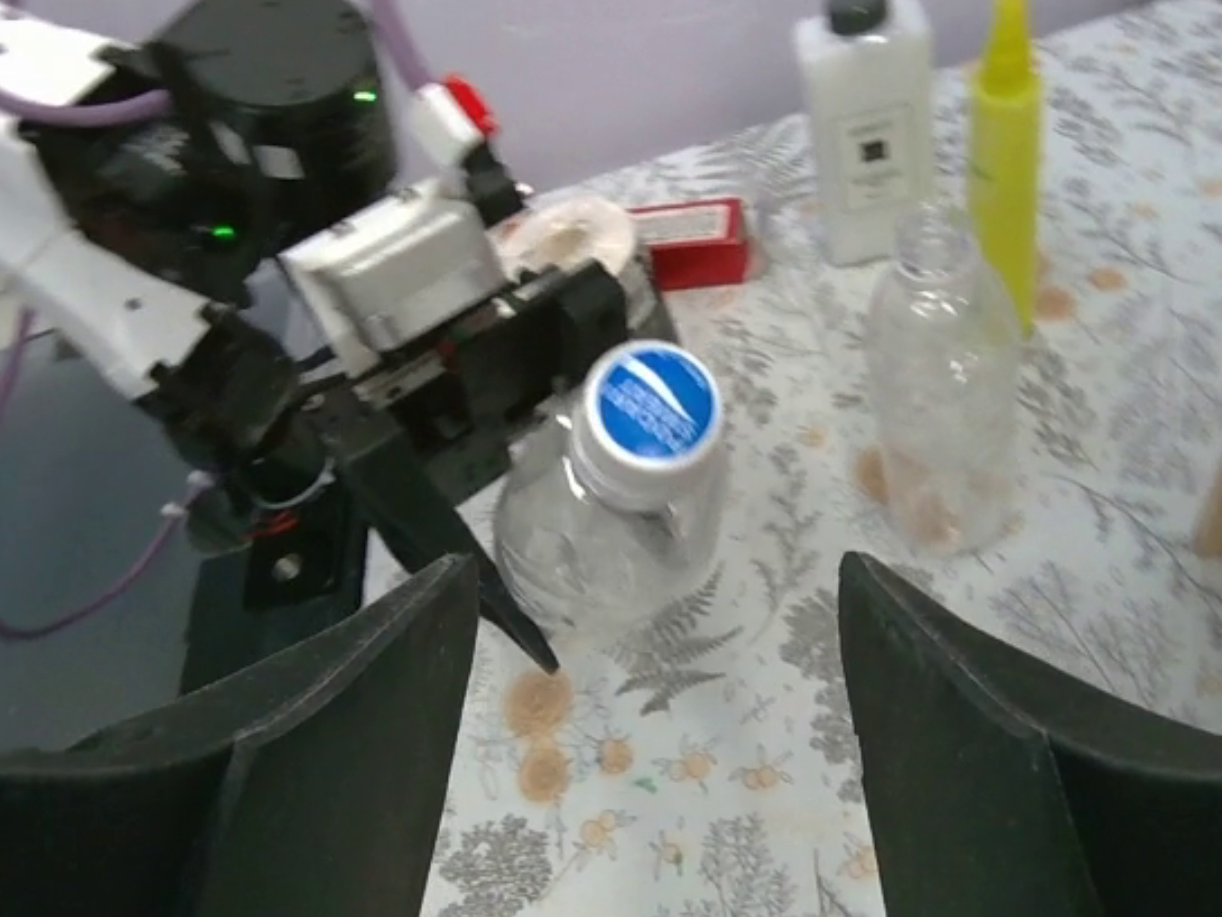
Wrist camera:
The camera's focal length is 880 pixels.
A grasp on the cap at 646,438 requires a jaw opening of about 3.0 centimeters.
The yellow squeeze bottle at 1005,142 lies at roughly 43.3 centimeters from the camera.
Looking through the camera, the cap at 646,438 is about 17.7 centimeters away.
The direct distance between the white bottle at 866,52 and the cap at 646,438 works out to 40.4 centimeters.
